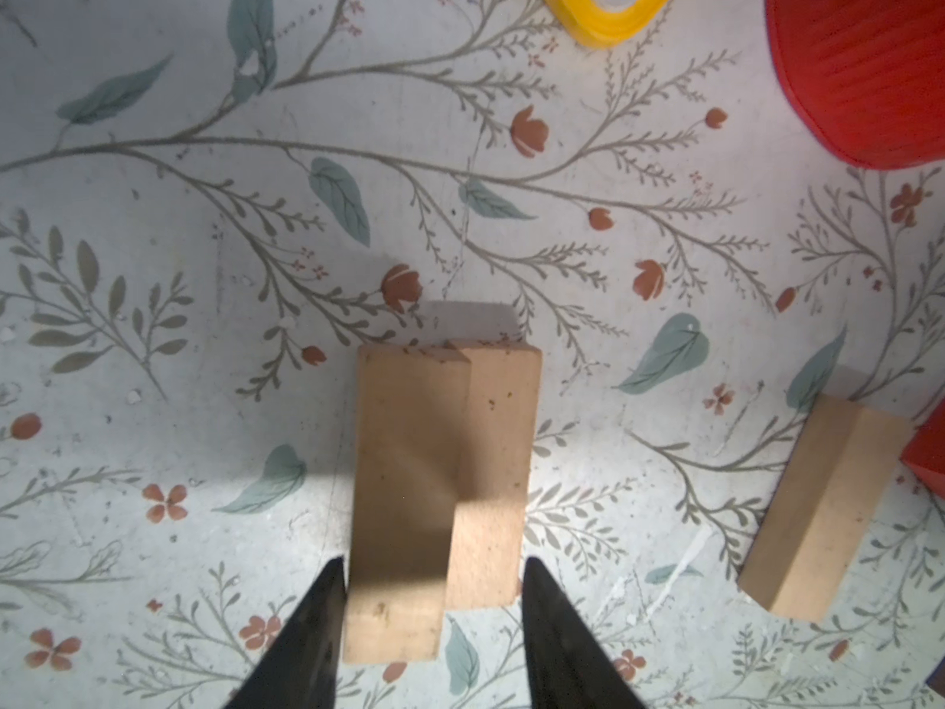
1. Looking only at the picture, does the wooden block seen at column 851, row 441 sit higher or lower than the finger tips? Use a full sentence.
In the picture, the wooden block seen at column 851, row 441 appears higher than the finger tips.
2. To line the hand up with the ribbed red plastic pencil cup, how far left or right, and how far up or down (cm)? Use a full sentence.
To face the ribbed red plastic pencil cup head-on, the hand should translate 11.6 centimetres to the right and 10.3 centimetres up.
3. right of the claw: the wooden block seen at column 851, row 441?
yes
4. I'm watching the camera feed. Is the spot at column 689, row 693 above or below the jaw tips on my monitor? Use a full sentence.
In the image, the spot at column 689, row 693 is below the jaw tips.
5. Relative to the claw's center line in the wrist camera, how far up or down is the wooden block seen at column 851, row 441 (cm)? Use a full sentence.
Measured in the wrist cam image, the wooden block seen at column 851, row 441's vertical distance from the end effector's aim line is 0.4 centimetres up.
